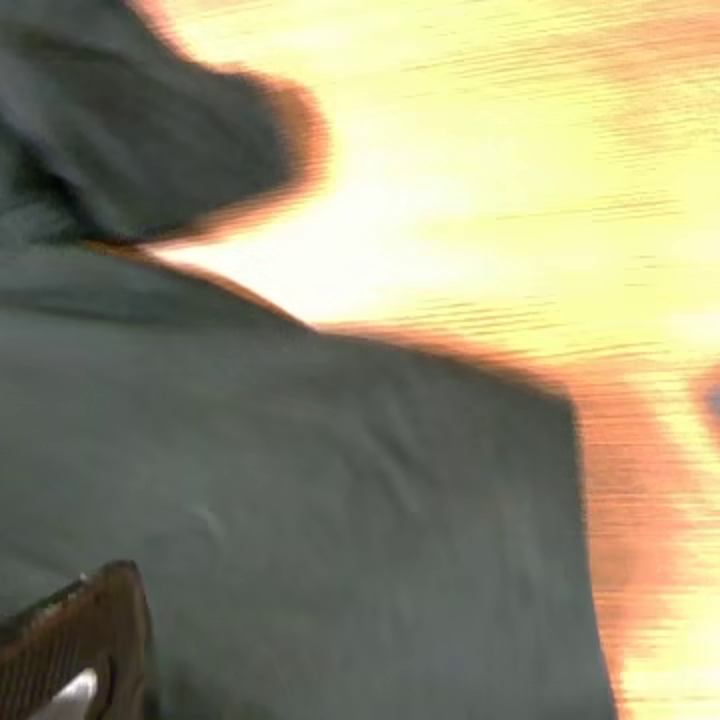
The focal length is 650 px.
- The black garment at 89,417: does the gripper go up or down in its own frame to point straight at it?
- Down
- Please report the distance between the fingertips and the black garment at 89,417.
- About 9.1 inches
